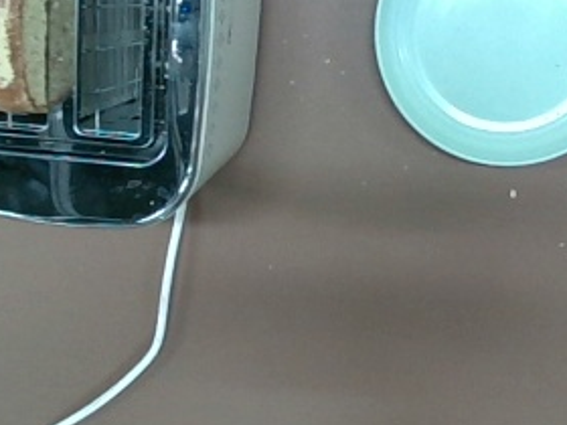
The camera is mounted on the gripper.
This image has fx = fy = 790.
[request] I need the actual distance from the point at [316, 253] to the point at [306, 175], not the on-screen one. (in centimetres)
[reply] 6.6 cm
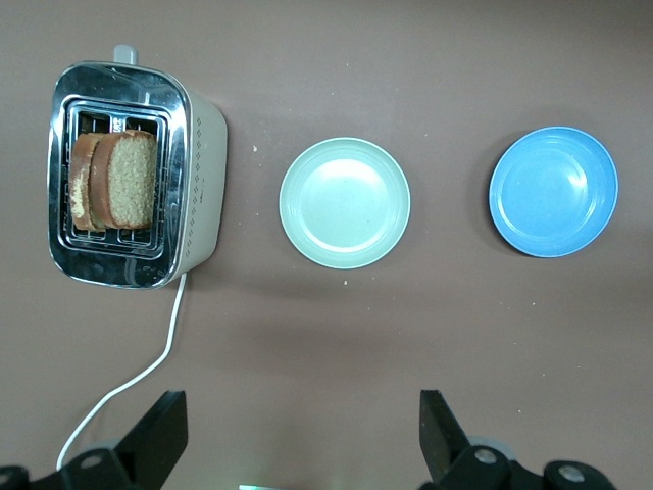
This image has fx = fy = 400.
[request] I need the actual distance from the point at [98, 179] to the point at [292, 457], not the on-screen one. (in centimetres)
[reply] 55.5 cm
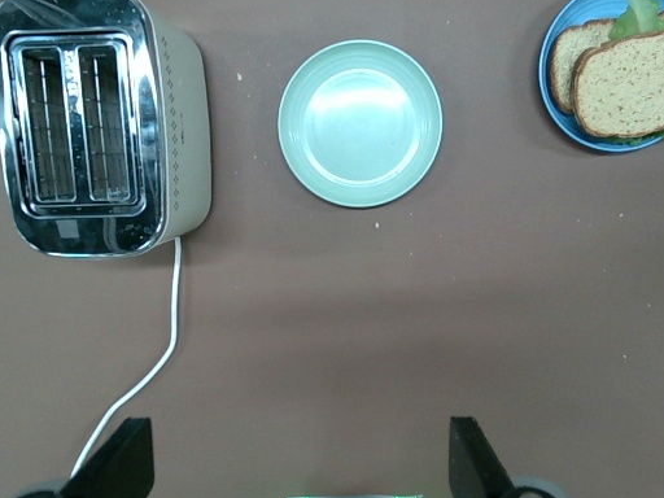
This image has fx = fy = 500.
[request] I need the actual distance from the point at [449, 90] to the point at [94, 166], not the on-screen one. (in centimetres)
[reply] 41.6 cm
